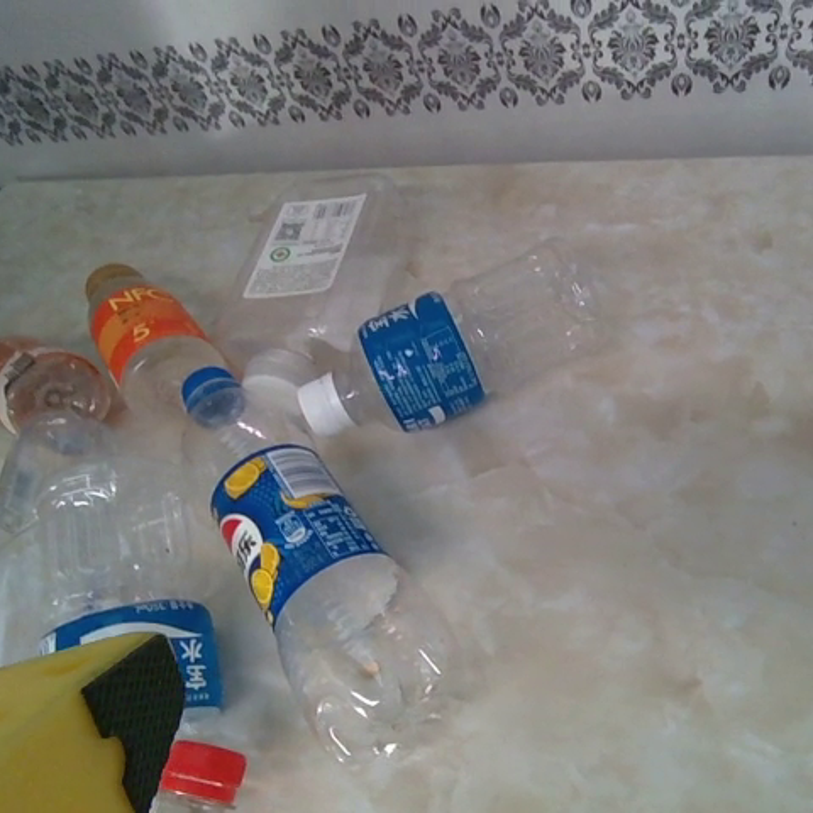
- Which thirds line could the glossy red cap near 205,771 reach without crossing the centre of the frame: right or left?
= left
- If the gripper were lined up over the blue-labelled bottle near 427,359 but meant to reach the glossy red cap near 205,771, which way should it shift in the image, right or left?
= left
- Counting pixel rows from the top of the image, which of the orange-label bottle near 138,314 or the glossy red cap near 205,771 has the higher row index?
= the glossy red cap
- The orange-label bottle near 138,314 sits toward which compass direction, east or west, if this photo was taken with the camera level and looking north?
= west
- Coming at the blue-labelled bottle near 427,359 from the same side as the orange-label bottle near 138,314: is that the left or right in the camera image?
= left
